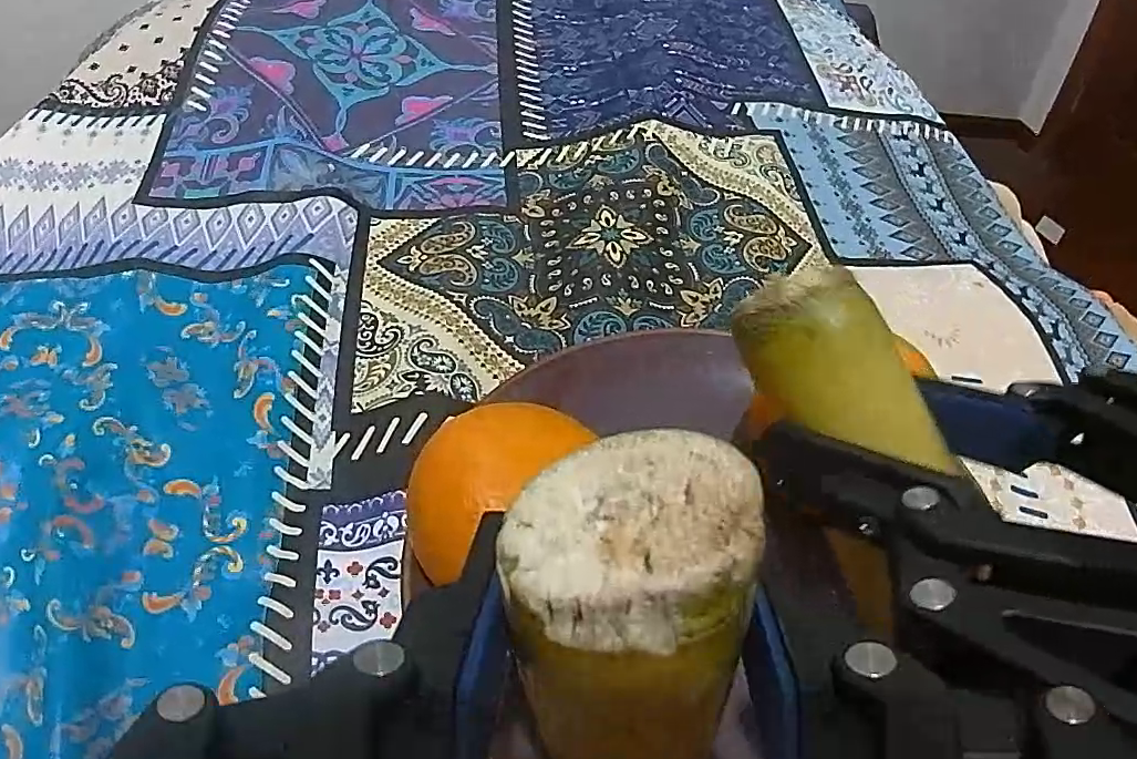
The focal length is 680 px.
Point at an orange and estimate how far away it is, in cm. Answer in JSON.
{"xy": [482, 454], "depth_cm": 16.3}
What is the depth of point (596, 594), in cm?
7.5
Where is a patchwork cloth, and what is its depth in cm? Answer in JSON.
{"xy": [106, 434], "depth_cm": 18.5}
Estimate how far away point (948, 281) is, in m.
0.332
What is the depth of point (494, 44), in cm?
41.3
